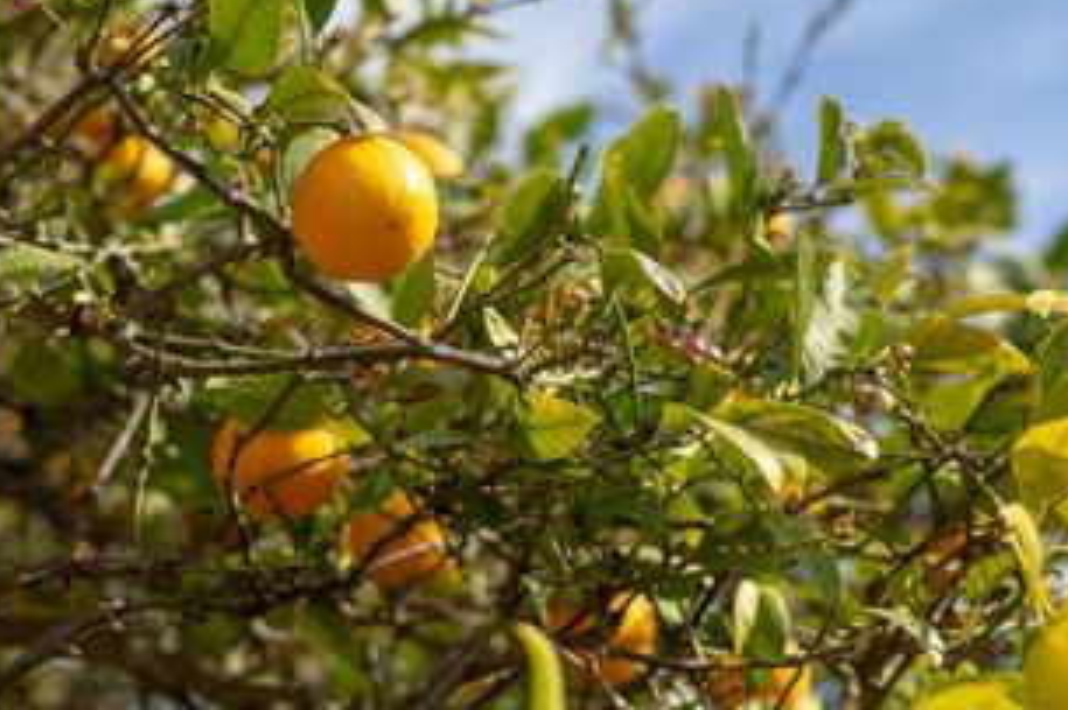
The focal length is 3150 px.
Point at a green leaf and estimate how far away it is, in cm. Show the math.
Location: (803, 431)
Endpoints: (719, 407), (877, 456)
Span in pixels = sqrt((877 - 719)^2 + (456 - 407)^2) = 165 px
True span ≈ 7.5 cm
Depth = focal length * true span / span in pixels = 3150 * 7.5 / 165 = 143.2 cm
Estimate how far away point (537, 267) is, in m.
1.548
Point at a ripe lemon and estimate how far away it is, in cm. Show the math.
Location: (365, 208)
Endpoints: (323, 271), (404, 145)
Span in pixels = sqrt((404 - 323)^2 + (271 - 145)^2) = 150 px
True span ≈ 6.7 cm
Depth = focal length * true span / span in pixels = 3150 * 6.7 / 150 = 140.7 cm
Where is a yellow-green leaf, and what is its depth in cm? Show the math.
Location: (1027, 554)
Endpoints: (1013, 505), (1041, 610)
Span in pixels = sqrt((1041 - 1013)^2 + (610 - 505)^2) = 109 px
True span ≈ 4.6 cm
Depth = focal length * true span / span in pixels = 3150 * 4.6 / 109 = 132.9 cm
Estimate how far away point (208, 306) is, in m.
1.835
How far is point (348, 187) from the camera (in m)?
1.398
